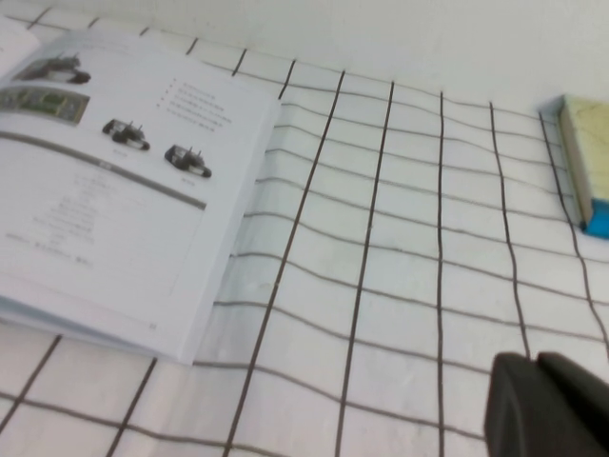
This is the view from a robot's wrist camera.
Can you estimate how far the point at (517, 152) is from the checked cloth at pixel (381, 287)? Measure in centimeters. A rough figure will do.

23 cm

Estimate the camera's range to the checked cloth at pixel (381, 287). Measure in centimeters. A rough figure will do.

35 cm

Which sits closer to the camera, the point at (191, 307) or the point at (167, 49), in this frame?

the point at (191, 307)

